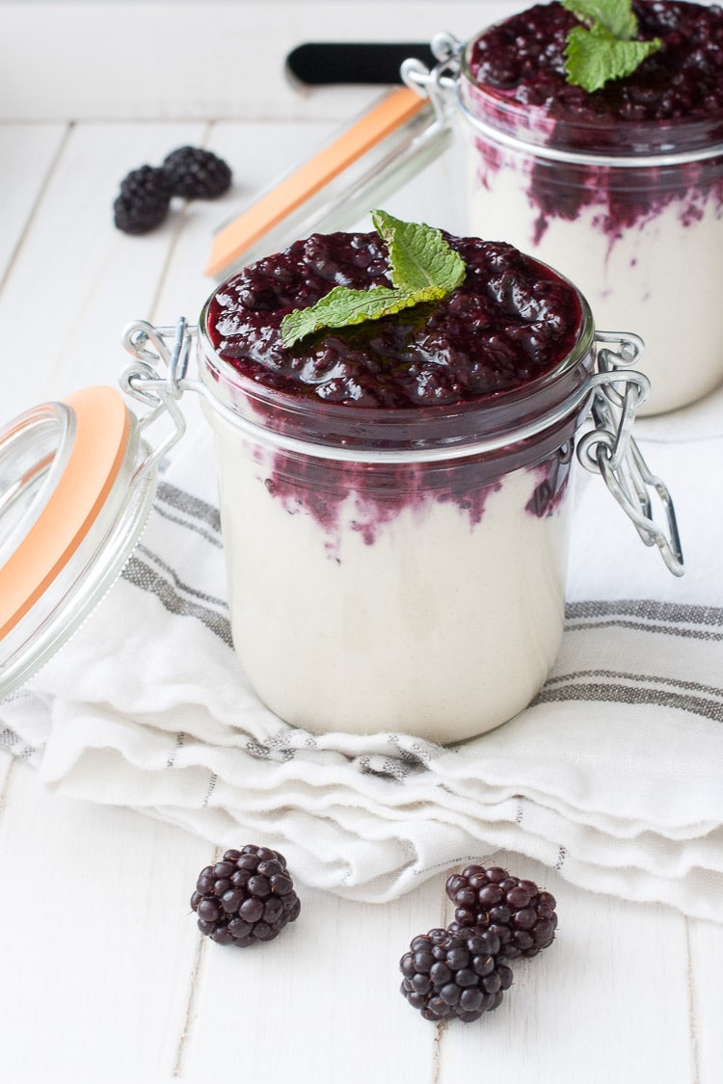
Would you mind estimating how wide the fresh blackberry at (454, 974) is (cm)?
2.2
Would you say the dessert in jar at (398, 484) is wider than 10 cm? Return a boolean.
false
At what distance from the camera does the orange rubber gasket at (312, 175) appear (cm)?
58.5
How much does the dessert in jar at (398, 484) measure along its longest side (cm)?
10.1
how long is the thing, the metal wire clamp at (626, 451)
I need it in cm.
5.5
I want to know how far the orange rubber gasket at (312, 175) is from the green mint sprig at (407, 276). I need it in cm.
14.3
